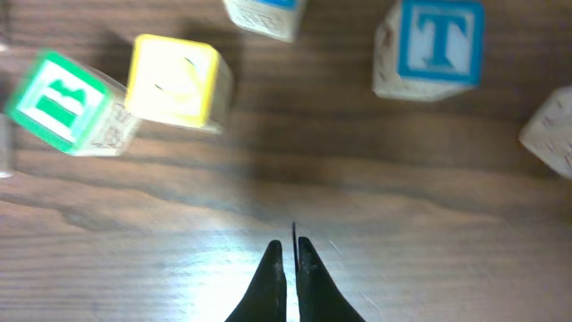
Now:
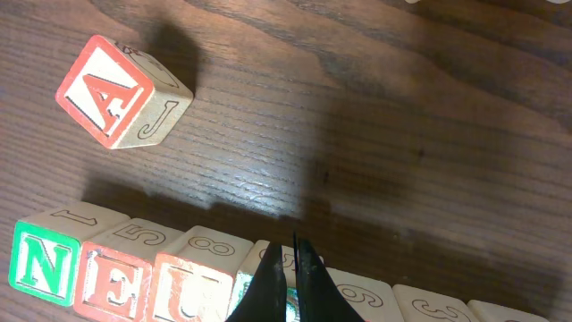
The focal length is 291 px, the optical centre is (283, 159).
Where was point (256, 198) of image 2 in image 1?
out of view
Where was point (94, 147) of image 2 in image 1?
out of view
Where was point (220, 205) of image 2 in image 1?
out of view
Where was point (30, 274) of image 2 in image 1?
out of view
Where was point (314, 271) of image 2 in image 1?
on the gripper
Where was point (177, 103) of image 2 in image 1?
out of view
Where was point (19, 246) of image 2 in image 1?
out of view
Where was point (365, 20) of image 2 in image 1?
[90, 174]
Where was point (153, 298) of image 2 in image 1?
out of view
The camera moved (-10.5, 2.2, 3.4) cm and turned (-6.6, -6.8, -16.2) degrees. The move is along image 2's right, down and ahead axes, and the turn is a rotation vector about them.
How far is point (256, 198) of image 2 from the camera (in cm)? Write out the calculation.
In image 1: out of view, so can't triangulate
Depth by eye ≈ 12.8 cm
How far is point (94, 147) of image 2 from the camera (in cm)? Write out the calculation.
In image 1: out of view, so can't triangulate
Depth by eye ≈ 13.8 cm
